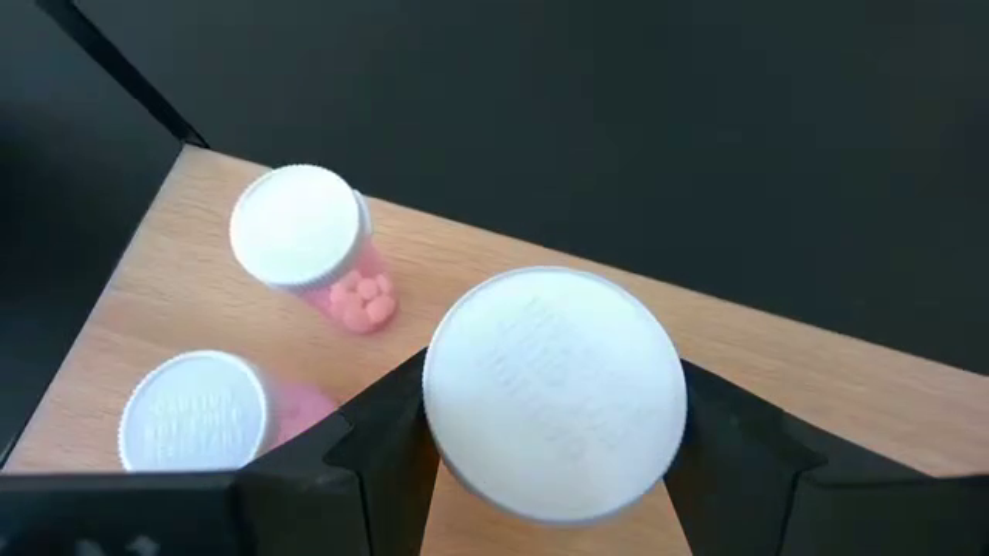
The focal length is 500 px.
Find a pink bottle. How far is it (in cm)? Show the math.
Position in the image: (300, 221)
Endpoints: (295, 294), (353, 191)
Span in pixels = √((353 − 295)² + (294 − 191)²) = 118 px
Actual span ≈ 2.4 cm
Distance from the camera = focal length × actual span / span in pixels = 500 × 2.4 / 118 = 10.2 cm
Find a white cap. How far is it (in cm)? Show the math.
Position in the image: (553, 391)
Endpoints: (554, 267), (554, 521)
Span in pixels = 521 − 267 = 254 px
Actual span ≈ 4.4 cm
Distance from the camera = focal length × actual span / span in pixels = 500 × 4.4 / 254 = 8.7 cm
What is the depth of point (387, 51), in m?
0.24
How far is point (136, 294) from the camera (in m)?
0.16
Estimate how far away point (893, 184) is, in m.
0.23
